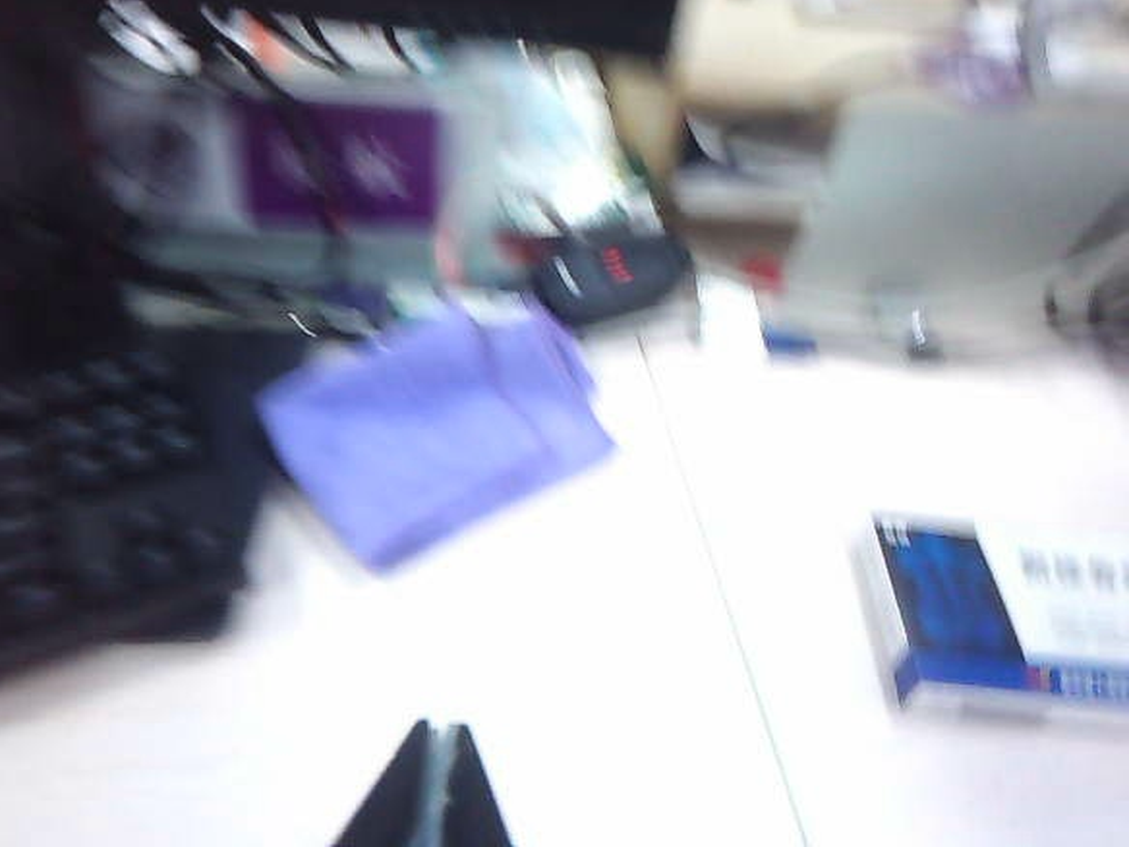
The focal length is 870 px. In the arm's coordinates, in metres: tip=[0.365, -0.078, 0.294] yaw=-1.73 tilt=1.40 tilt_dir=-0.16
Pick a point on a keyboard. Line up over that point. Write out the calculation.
Keyboard: at (55, 521)
Going straight down, the gripper lands: below the picture
Error right in the picture ≈ -0.181 m
Error up in the picture ≈ 0.200 m
Picture right, in the arm's axes = (cos(yaw), sin(yaw)) = (cos(-1.73), sin(-1.73)) = (-0.159, -0.987)
Picture up, in the arm's axes = (-sin(yaw), cos(yaw)) = (0.987, -0.159)
Move = error right · picture right + error up · picture up = -0.181 · (-0.159, -0.987) + 0.200 · (0.987, -0.159) = (0.226, 0.147) m
New position = tip + move = (0.365, -0.078) + (0.226, 0.147) = (0.591, 0.069) m
Length of the move = √(0.226² + 0.147²) = 0.270 m
Lined up before the move (within 0.02 m)? 0.270 ≥ 0.02, so no
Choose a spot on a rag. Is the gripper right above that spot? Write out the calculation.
Rag: at (434, 424)
Going straight down, the gripper lands: below the picture
Error right in the picture ≈ -0.032 m
Error up in the picture ≈ 0.301 m
Picture right, in the arm's axes = (cos(yaw), sin(yaw)) = (cos(-1.73), sin(-1.73)) = (-0.159, -0.987)
Picture up, in the arm's axes = (-sin(yaw), cos(yaw)) = (0.987, -0.159)
Move = error right · picture right + error up · picture up = -0.032 · (-0.159, -0.987) + 0.301 · (0.987, -0.159) = (0.302, -0.016) m
New position = tip + move = (0.365, -0.078) + (0.302, -0.016) = (0.667, -0.094) m
Length of the move = √(0.302² + (-0.016)²) = 0.302 m
Lined up (within 0.02 m)? 0.302 ≥ 0.02, so no
